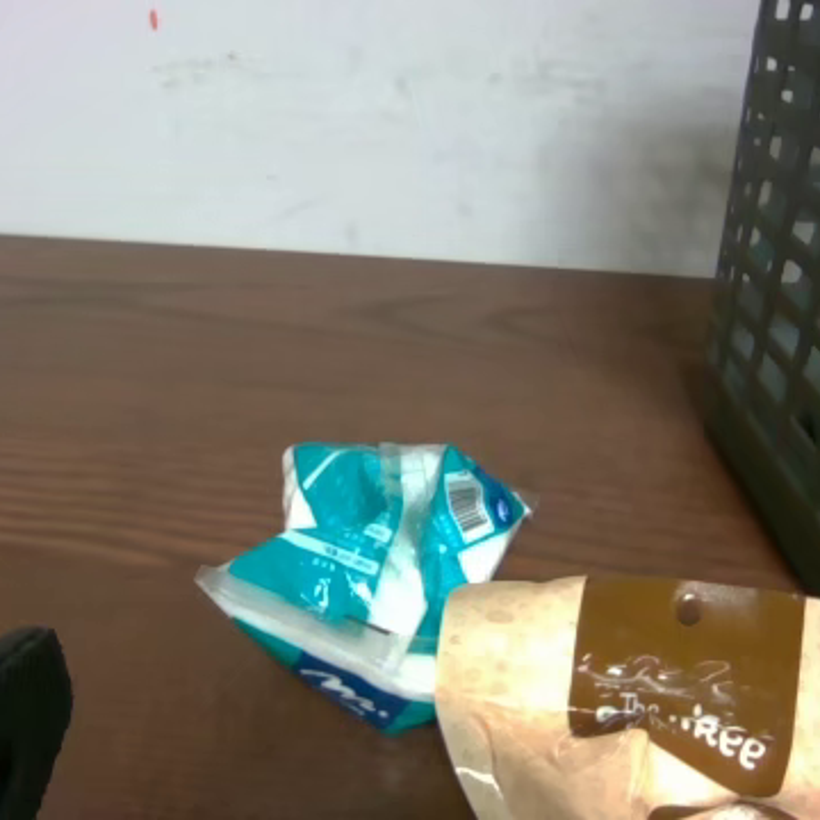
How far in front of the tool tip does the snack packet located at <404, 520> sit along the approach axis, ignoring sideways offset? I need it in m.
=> approximately 0.155 m
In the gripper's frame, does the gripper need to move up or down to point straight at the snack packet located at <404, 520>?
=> down
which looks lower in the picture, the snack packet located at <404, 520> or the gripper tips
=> the gripper tips
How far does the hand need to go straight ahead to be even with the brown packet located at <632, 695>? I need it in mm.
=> approximately 95 mm
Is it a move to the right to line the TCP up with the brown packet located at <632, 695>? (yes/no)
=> yes
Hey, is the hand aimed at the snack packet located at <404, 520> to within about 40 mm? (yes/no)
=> no
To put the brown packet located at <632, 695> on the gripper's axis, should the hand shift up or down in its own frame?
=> down
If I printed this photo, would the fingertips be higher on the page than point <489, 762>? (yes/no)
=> yes
